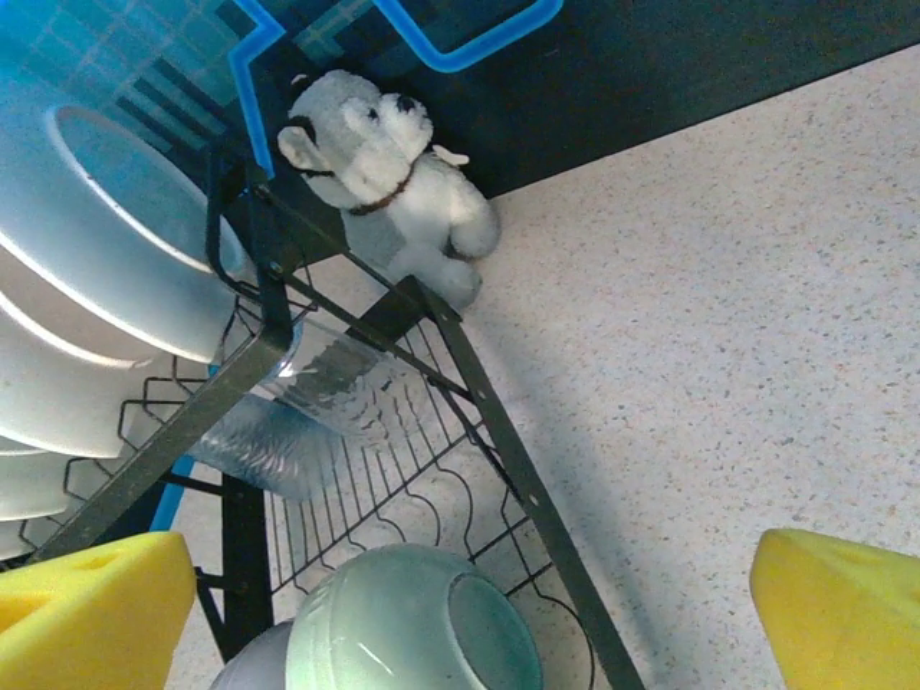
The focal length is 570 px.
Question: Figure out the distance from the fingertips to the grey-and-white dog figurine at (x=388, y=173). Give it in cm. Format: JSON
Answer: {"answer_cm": 42.5}

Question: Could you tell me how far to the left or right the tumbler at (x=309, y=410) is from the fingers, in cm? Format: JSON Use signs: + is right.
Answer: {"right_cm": -12.7}

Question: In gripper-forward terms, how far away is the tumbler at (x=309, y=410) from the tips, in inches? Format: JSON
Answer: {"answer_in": 12.6}

